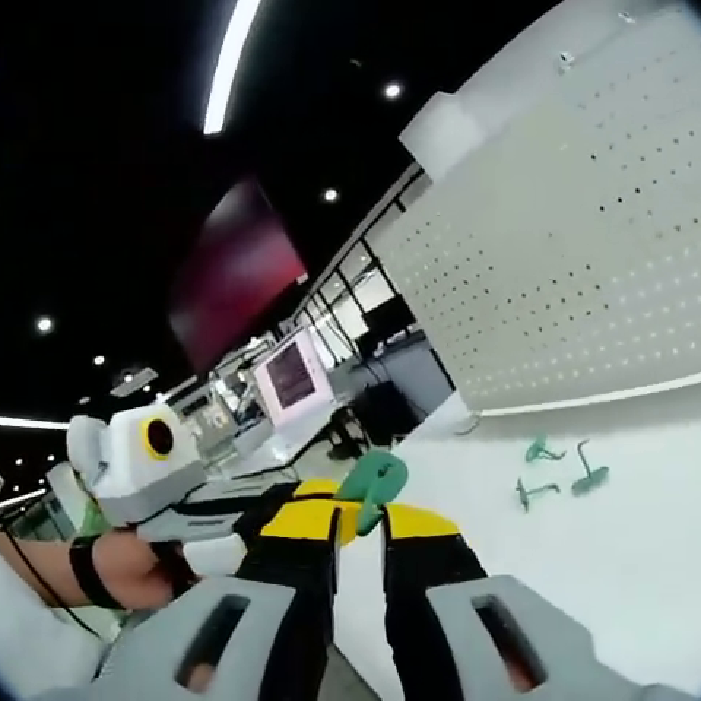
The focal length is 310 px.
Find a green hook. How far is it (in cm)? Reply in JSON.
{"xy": [596, 478], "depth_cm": 22.6}
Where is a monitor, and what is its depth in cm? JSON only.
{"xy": [291, 378], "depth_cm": 90.6}
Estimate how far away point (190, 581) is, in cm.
14.3
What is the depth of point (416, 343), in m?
2.326
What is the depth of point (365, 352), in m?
3.075
